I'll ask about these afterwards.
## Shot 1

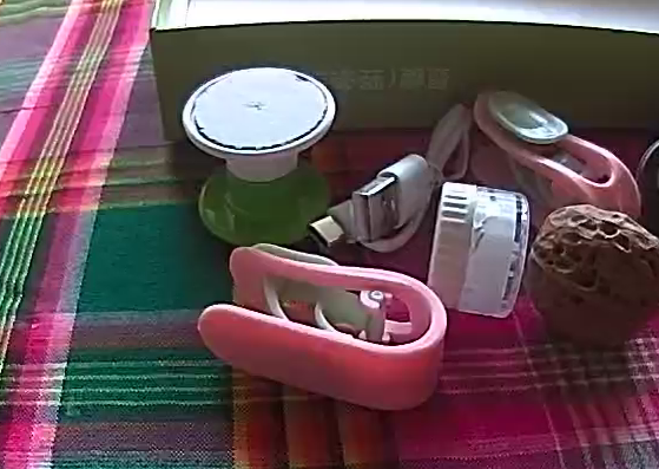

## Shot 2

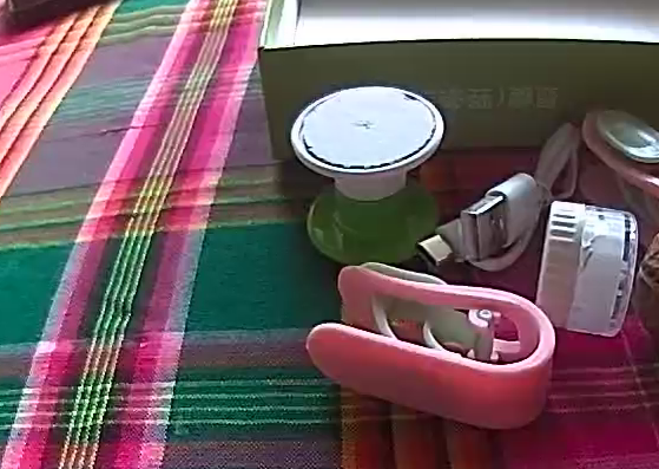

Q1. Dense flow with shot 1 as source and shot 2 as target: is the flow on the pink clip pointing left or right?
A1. right

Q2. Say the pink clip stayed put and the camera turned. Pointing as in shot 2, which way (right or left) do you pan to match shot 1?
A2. right

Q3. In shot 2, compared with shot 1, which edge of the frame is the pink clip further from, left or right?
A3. left

